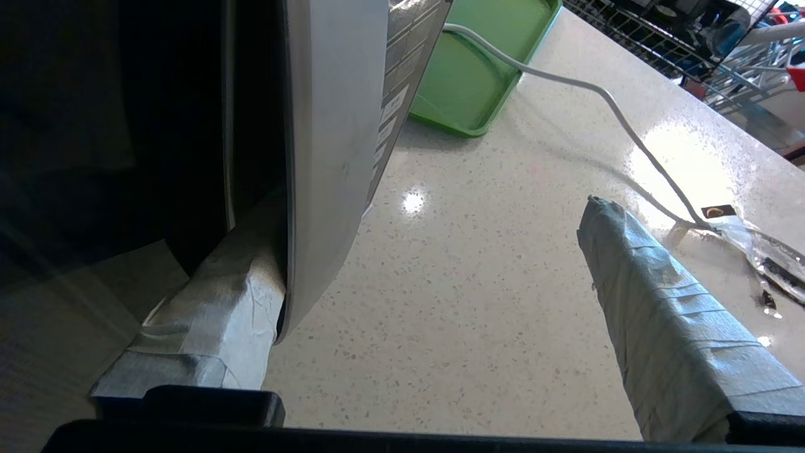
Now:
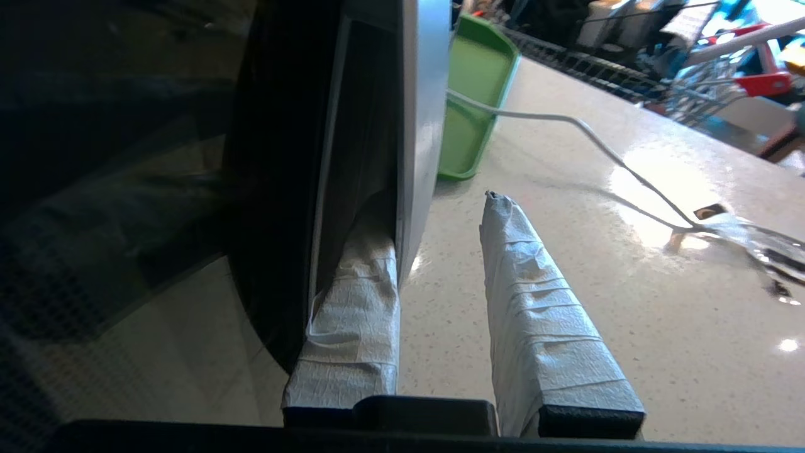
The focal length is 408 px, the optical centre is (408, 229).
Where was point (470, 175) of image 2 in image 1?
[481, 133]
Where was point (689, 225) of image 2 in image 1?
[694, 221]
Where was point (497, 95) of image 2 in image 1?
[528, 48]
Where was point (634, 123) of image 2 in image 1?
[666, 101]
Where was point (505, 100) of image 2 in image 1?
[536, 55]
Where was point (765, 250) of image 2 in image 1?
[764, 259]
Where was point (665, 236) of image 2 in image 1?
[667, 228]
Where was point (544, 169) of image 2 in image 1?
[559, 138]
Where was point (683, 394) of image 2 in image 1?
hidden
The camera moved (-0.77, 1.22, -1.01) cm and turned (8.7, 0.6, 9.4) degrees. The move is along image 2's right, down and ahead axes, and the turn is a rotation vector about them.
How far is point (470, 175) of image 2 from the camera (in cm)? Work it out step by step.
Same point in image 1: (481, 133)
Lens distortion: small
Corrected for the turn = (481, 133) rotated by (-8.7, -0.6, -9.4) degrees = (464, 187)
Shift in y = 187 - 175 = 12 px
Pixels from centre = 187 - 229 = -42 px
Depth = (focal length × move down - pixels from centre × move ahead) / shift = (408 × 1.22 - (-42) × (-1.01)) / 12 = (497.76 - 42.42) / 12 = 455.34 / 12 = 37.9 cm
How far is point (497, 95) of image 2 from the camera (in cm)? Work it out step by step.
Same point in image 1: (528, 48)
Lens distortion: small
Corrected for the turn = (528, 48) rotated by (-8.7, -0.6, -9.4) degrees = (492, 103)
Shift in y = 103 - 95 = 8 px, too small to triangulate
Depth by eye ≈ 50.6 cm
